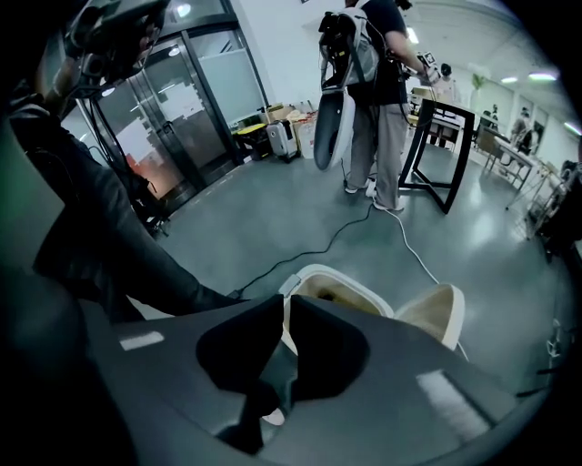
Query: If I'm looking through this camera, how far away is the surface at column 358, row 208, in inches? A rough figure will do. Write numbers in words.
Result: thirty-five inches
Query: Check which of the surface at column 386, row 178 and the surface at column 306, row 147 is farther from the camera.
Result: the surface at column 306, row 147
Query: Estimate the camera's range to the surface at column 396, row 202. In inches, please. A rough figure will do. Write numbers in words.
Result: thirty inches
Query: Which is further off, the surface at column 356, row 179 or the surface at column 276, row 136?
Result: the surface at column 276, row 136
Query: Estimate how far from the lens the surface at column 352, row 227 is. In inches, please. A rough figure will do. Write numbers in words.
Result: thirty-two inches
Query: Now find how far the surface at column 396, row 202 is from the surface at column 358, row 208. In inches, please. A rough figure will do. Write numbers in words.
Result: ten inches
